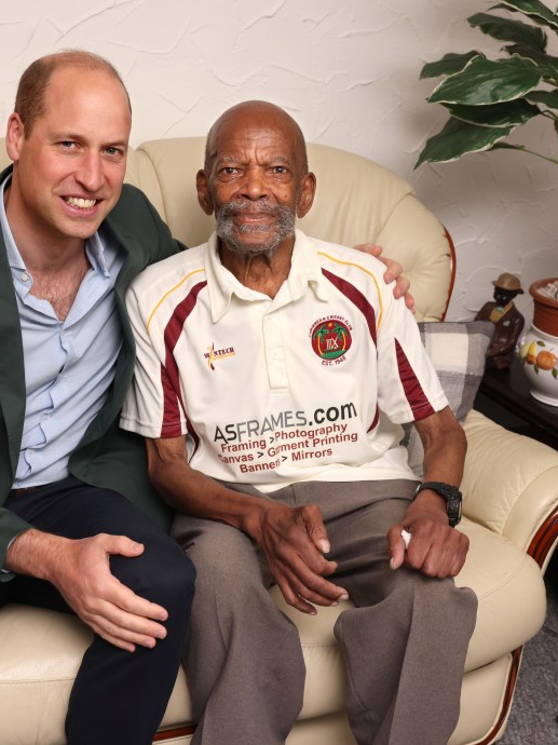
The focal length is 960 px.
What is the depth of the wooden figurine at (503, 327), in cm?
244.1
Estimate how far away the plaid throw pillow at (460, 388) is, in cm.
203.9
